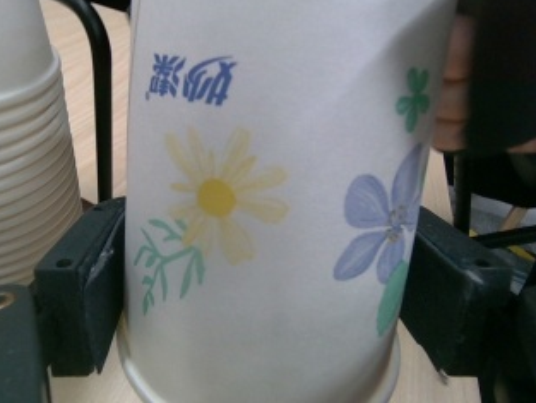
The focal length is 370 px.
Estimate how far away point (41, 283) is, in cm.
6.3
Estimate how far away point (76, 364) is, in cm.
6.6
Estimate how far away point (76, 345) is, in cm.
6.4
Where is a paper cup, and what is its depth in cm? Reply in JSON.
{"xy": [285, 86], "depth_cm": 4.8}
